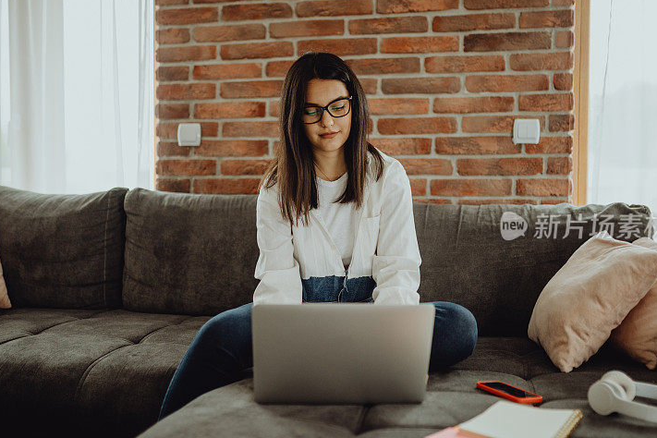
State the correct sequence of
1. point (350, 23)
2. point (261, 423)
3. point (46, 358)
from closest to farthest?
point (261, 423) < point (46, 358) < point (350, 23)

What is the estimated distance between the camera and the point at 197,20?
2478 millimetres

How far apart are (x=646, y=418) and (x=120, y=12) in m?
2.61

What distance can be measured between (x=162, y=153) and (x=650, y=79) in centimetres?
205

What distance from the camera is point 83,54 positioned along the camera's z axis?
2.68m

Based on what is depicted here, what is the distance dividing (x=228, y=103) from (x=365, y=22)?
0.68 metres

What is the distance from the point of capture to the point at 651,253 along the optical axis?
1382mm

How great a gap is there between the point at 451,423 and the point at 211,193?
5.73ft

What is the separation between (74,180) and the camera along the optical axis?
2.71 metres

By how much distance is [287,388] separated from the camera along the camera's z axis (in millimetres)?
1074

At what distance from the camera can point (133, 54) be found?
263 centimetres

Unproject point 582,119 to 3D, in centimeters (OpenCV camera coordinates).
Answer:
(104, -41, 226)

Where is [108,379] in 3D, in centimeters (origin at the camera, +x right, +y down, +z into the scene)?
(-58, 42, 147)

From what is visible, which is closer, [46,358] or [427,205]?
[46,358]

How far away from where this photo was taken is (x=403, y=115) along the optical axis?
229 centimetres

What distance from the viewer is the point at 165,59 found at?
8.26 feet

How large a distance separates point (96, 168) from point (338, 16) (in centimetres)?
135

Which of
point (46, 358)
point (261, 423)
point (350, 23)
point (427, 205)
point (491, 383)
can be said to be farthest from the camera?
point (350, 23)

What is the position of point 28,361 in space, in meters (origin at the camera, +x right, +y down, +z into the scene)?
(-0.83, 0.39, 1.54)

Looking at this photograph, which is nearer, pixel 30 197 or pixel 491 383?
pixel 491 383

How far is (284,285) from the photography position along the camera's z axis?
1.53 metres

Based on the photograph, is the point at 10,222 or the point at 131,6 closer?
the point at 10,222

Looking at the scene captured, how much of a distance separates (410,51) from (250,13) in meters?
0.72
